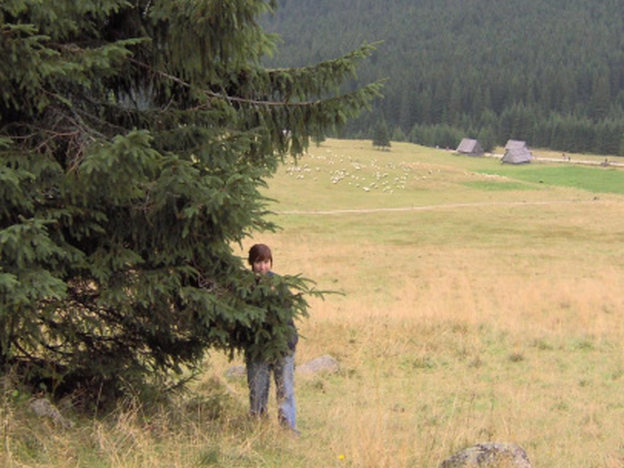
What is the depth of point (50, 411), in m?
5.172
